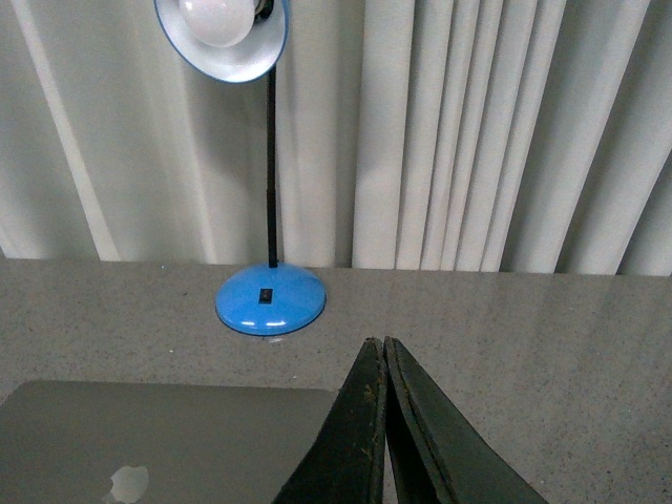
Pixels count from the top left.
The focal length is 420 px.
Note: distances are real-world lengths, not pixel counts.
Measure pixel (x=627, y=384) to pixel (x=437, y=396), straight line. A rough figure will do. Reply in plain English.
~18 inches

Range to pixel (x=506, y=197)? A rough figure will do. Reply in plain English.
Its depth is about 22 inches.

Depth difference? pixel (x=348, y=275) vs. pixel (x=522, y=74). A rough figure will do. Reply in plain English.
Pixel (x=348, y=275) sits 6 inches further back.

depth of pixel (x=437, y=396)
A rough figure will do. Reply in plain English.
3 inches.

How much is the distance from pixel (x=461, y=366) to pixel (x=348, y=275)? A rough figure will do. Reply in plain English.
I'd say 8 inches.

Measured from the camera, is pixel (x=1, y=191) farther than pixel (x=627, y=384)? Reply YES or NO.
YES

